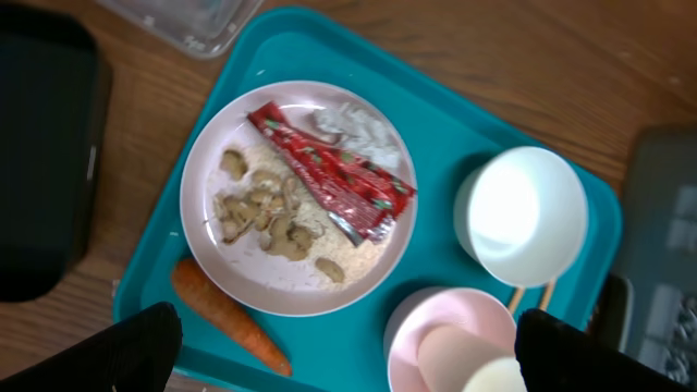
How far left or right of the fingertips is the white plate near x=274, y=284?
Answer: 62 mm to the left, approximately.
Side of the orange carrot near x=202, y=295 with respect to the end effector: left or right?
Answer: Left, judging by the image.
Could you work out how far sideways the hand needs to shift to line up with the red wrapper near x=364, y=196?
Answer: It comes to 10 mm to the right.
if the hand moves 300 mm straight ahead, does it still fall short of the red wrapper near x=364, y=196
Answer: nope
How far must the jaws travel forward to reach the level of the white plate near x=274, y=284?
Answer: Estimated 159 mm.
